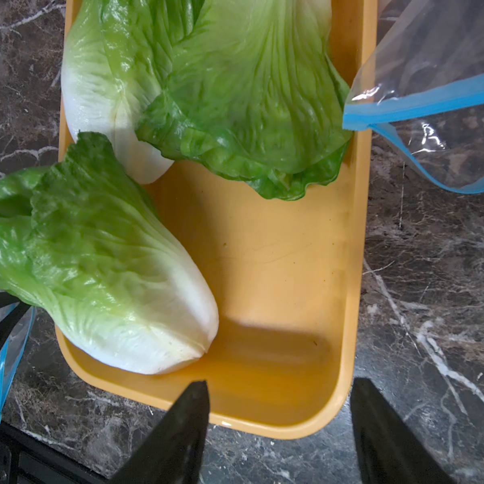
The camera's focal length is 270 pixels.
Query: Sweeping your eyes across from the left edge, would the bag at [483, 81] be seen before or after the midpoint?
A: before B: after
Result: B
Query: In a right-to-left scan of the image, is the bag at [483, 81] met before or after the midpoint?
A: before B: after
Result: A
